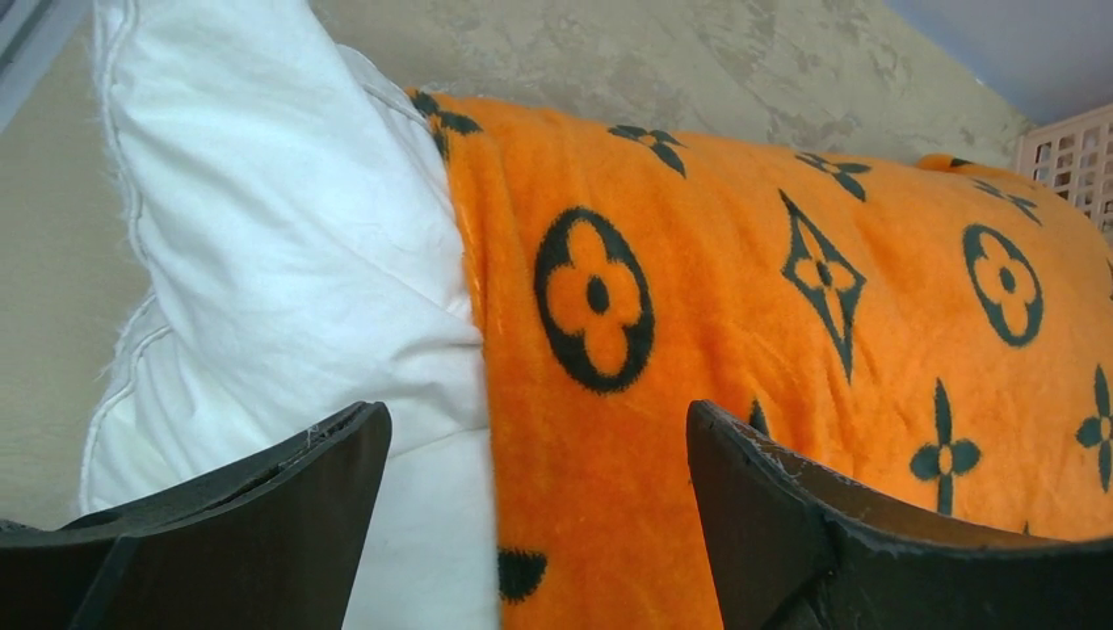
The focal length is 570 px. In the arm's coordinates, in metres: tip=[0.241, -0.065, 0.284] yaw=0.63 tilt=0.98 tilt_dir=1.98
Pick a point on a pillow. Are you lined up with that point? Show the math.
Pillow: at (289, 261)
Going straight down, the gripper lands at: (506, 410)
Error right in the image ≈ -0.065 m
Error up in the image ≈ 0.043 m
Image right, in the arm's axes = (cos(yaw), sin(yaw)) = (cos(0.63), sin(0.63)) = (0.808, 0.589)
Image up, in the arm's axes = (-sin(yaw), cos(yaw)) = (-0.589, 0.808)
Move = error right × image right + error up × image up = -0.065 × (0.808, 0.589) + 0.043 × (-0.589, 0.808) = (-0.078, -0.004) m
Goal = tip + move = (0.241, -0.065) + (-0.078, -0.004) = (0.163, -0.069) m
Length of the move = √((-0.078)² + (-0.004)²) = 0.078 m
Lined up (within 0.02 m)? 0.078 ≥ 0.02, so no
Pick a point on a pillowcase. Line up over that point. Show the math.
Pillowcase: at (786, 328)
Going straight down, the gripper lands at: (506, 410)
Error right in the image ≈ 0.110 m
Error up in the image ≈ 0.031 m
Image right, in the arm's axes = (cos(yaw), sin(yaw)) = (cos(0.63), sin(0.63)) = (0.808, 0.589)
Image up, in the arm's axes = (-sin(yaw), cos(yaw)) = (-0.589, 0.808)
Move = error right × image right + error up × image up = 0.110 × (0.808, 0.589) + 0.031 × (-0.589, 0.808) = (0.071, 0.090) m
Goal = tip + move = (0.241, -0.065) + (0.071, 0.090) = (0.312, 0.025) m
Length of the move = √(0.071² + 0.090²) = 0.115 m
Lined up before the move (within 0.02 m)? 0.115 ≥ 0.02, so no
